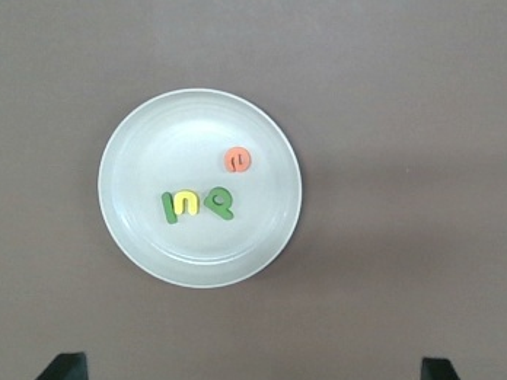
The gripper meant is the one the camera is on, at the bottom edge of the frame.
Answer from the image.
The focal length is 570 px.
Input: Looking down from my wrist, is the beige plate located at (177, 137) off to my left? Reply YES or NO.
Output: YES
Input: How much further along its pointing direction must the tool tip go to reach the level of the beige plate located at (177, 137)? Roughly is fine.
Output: 41 cm forward.
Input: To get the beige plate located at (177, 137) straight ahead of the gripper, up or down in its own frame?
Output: Up.
